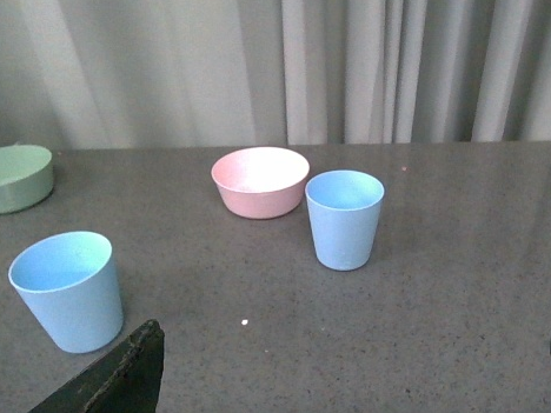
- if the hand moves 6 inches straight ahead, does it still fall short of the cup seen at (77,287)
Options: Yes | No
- Yes
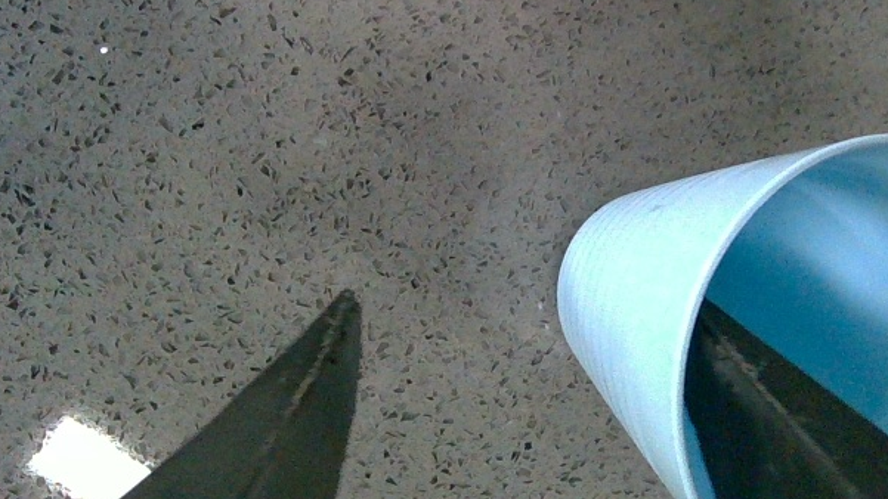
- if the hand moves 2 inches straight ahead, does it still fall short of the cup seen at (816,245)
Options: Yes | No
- No
